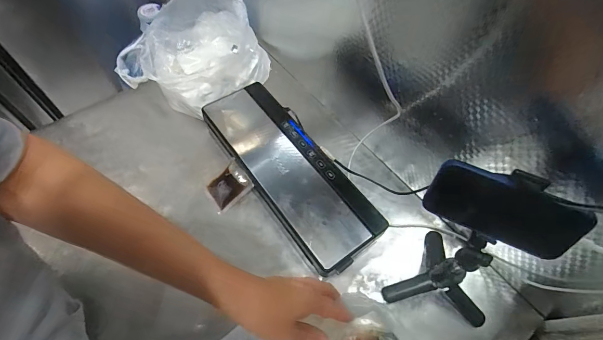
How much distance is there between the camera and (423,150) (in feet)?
1.96

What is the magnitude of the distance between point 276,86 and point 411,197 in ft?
1.23

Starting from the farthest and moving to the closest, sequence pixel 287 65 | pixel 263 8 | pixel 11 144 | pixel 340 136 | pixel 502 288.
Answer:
pixel 263 8
pixel 287 65
pixel 340 136
pixel 502 288
pixel 11 144

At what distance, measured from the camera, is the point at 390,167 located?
62.1cm

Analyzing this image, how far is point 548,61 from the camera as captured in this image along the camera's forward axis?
706 millimetres

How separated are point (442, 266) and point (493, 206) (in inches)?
5.24

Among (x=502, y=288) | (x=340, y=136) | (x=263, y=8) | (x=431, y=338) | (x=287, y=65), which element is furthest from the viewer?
(x=263, y=8)

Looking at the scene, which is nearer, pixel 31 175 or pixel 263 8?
pixel 31 175

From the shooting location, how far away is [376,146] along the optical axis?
0.63m

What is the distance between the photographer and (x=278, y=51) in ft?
2.54

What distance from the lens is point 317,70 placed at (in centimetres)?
70.1

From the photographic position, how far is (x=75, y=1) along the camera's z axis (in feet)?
4.51

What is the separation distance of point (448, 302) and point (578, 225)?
0.23 m

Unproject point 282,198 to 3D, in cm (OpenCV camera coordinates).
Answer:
(-3.0, 4.5, 50.5)

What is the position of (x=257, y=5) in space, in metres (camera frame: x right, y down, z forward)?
(-0.113, -0.418, 0.827)

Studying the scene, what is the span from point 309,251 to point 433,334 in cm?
21.7

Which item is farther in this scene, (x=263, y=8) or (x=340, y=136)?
(x=263, y=8)

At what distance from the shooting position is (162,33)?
636 millimetres

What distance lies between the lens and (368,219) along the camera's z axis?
491 mm

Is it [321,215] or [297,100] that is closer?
[321,215]

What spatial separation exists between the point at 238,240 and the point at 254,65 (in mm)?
353

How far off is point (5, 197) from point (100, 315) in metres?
0.26

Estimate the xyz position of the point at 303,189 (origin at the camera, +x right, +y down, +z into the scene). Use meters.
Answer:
(0.004, 0.032, 0.513)
